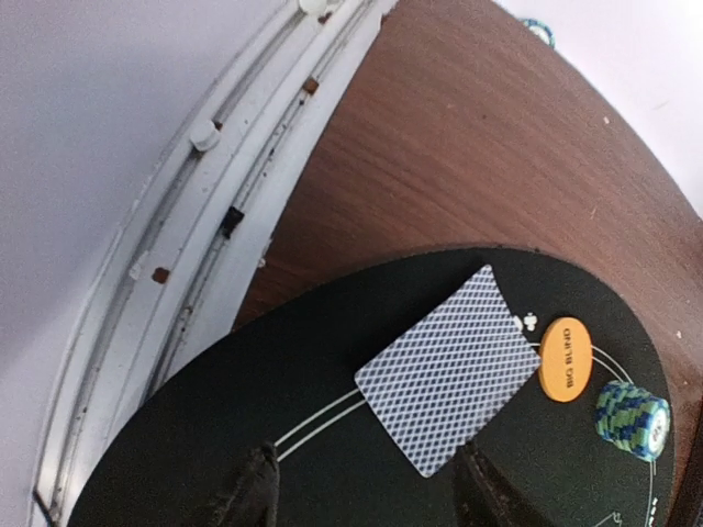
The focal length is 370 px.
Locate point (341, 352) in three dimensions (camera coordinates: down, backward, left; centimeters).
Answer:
(3.1, -14.4, 0.8)

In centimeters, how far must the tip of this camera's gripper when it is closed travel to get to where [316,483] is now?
5.5

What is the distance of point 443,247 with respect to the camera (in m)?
0.171

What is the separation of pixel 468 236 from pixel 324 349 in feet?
0.295

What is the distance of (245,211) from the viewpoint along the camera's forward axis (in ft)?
0.534

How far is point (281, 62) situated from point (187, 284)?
154 mm

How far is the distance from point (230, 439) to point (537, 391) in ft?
0.509

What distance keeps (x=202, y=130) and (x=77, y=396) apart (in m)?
0.159

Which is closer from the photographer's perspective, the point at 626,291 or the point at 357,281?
the point at 357,281

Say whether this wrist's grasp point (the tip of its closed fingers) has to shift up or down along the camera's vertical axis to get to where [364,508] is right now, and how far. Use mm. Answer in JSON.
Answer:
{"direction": "down", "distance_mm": 49}

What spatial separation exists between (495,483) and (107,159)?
18.5cm

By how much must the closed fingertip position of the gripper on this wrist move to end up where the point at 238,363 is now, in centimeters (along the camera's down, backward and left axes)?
(-1.9, -3.7, 4.7)

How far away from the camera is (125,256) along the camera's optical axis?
0.539 feet

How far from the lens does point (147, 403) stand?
11.7 centimetres

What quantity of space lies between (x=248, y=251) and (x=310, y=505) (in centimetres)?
10.9

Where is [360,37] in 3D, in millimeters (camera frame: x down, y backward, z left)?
(-134, -180, 1)

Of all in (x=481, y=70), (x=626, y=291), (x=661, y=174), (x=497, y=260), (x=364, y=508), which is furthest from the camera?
(x=661, y=174)

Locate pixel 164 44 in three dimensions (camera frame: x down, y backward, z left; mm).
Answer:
(-109, -135, 94)

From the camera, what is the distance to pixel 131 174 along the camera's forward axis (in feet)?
0.511

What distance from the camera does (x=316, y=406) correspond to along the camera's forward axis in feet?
0.452

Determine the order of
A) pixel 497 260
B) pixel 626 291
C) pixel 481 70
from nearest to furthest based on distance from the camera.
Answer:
1. pixel 497 260
2. pixel 481 70
3. pixel 626 291

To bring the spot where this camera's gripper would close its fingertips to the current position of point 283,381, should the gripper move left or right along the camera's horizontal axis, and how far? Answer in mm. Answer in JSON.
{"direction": "left", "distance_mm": 31}

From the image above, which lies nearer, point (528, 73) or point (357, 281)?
point (357, 281)

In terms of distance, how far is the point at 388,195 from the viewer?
165 mm

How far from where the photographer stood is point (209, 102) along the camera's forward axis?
18.9cm

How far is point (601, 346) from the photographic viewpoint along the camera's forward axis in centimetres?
20.4
